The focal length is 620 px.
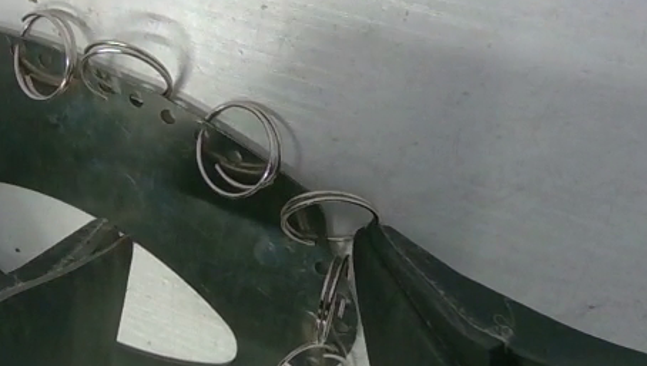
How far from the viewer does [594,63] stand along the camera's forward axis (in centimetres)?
12.0

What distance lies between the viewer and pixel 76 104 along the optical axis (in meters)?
0.162

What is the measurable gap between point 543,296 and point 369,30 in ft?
0.237

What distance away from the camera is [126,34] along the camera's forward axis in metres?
0.148

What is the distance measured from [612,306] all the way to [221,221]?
9.4 cm

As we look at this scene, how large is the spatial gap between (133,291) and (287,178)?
0.238ft

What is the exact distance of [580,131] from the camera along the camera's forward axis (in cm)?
12.7

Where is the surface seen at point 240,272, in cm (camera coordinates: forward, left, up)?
(17.2, 2.4, -2.5)

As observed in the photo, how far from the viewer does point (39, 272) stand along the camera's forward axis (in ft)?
0.323

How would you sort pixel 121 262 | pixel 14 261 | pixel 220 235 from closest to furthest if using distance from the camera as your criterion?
pixel 121 262 → pixel 220 235 → pixel 14 261

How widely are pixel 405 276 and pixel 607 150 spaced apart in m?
0.052

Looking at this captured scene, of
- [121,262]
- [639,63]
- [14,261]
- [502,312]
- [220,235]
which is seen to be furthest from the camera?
[14,261]

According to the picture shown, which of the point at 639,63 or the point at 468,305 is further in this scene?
the point at 639,63

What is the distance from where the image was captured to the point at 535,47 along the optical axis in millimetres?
122

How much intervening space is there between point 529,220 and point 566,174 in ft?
0.043

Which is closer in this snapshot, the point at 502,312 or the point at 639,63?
the point at 502,312

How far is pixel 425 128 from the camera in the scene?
0.137 m

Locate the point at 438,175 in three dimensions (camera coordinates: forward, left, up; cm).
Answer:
(14.1, -2.5, 0.2)

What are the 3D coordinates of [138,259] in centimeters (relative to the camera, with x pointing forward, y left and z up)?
(18.4, 5.6, -2.3)

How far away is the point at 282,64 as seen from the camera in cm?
13.9

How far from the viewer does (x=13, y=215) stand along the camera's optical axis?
0.632ft

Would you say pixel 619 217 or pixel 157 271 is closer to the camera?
pixel 619 217
